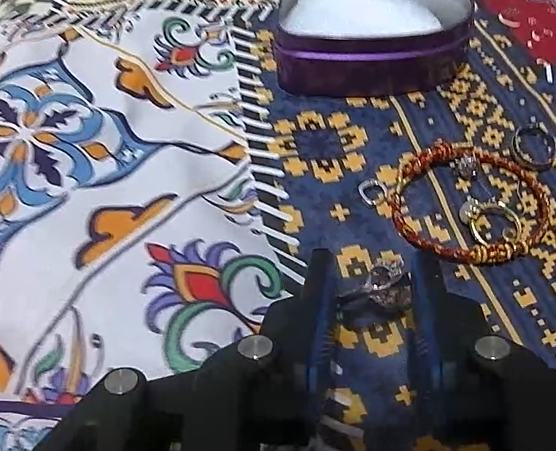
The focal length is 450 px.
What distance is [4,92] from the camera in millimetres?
163

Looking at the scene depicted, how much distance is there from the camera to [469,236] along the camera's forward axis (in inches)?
6.12

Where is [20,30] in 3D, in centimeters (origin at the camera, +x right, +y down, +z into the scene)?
(-14.9, -9.6, 20.0)

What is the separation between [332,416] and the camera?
112mm

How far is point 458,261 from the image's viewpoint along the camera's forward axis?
15.0cm

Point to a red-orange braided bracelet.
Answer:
(465, 206)

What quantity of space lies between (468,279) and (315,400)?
9.1cm

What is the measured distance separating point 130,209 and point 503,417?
124 mm

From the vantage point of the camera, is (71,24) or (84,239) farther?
(71,24)

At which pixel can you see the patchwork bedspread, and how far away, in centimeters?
(48, 134), 15.9 centimeters

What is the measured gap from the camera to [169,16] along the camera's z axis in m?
0.223

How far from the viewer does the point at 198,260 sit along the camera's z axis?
0.132 meters

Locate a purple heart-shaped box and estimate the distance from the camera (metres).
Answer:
(375,42), 0.173 metres

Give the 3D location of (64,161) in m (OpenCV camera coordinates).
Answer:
(-0.084, -0.021, 0.157)

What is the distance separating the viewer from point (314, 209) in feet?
0.544

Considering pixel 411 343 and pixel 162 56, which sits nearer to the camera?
pixel 411 343

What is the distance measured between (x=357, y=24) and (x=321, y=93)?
3.9 cm

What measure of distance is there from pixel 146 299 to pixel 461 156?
0.436 feet

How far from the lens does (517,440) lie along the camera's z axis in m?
0.055

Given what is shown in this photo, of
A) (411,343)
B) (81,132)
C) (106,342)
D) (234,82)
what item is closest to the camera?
(106,342)

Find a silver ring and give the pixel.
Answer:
[378, 287]
